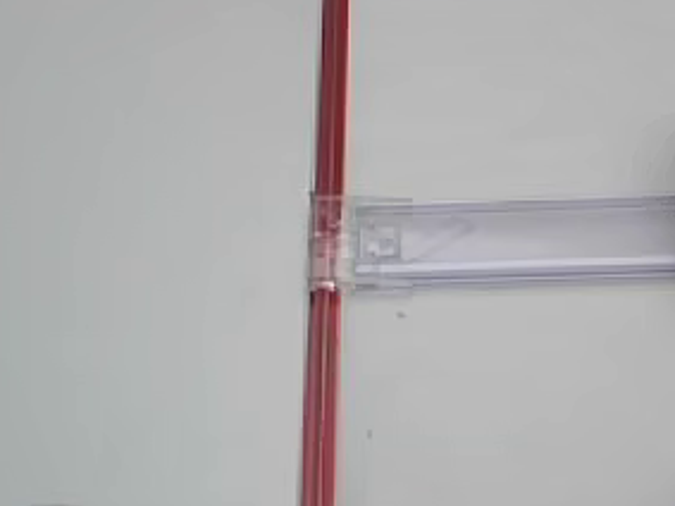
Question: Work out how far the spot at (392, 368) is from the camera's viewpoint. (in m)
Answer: 0.379 m

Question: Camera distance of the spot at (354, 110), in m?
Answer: 0.449 m

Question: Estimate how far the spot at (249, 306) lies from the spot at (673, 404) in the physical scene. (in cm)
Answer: 14.3 cm

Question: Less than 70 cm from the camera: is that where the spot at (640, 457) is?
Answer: yes

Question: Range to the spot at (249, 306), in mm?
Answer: 398 mm

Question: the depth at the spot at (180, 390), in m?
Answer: 0.380 m

